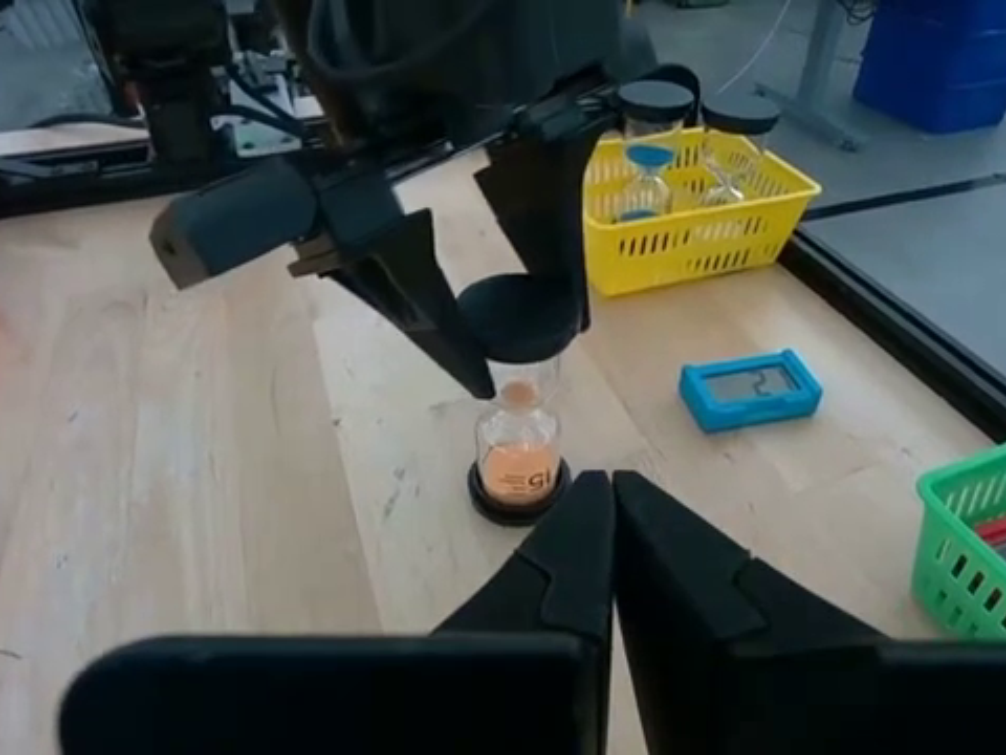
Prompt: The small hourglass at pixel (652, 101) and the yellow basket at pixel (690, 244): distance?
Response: approx 8.6 centimetres

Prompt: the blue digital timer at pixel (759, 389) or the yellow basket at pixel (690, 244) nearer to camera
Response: The blue digital timer is in front.

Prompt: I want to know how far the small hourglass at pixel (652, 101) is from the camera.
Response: It's 40.0 centimetres away.

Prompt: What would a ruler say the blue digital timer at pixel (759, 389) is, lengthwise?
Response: 6.7 centimetres.

